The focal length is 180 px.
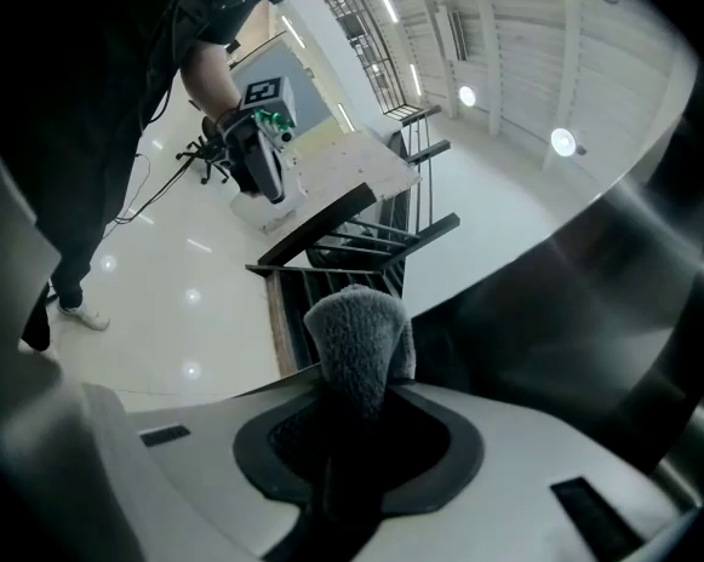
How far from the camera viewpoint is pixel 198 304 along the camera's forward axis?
0.988 metres

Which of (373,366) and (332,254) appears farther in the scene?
(332,254)

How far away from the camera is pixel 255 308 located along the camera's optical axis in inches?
54.67

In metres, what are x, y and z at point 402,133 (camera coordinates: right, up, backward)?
(1.074, 3.233, -3.301)

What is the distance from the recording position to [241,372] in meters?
1.018

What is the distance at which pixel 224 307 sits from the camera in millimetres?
1160

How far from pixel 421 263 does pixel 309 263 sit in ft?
6.284

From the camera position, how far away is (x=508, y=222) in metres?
2.584

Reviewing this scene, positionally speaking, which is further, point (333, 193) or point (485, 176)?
point (485, 176)

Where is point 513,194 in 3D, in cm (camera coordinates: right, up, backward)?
(311.2, 172.5, -264.5)

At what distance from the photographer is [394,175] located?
63.58 inches

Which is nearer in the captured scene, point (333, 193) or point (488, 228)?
point (333, 193)

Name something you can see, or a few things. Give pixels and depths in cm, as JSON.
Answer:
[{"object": "grey fuzzy cloth", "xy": [361, 336], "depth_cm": 8.5}]

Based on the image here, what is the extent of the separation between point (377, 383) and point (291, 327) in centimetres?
149.2

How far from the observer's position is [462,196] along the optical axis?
3.056 metres

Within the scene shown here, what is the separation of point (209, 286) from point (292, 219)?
1.173 metres

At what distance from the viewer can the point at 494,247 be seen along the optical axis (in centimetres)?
259.4

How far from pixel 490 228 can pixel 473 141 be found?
257.7 cm
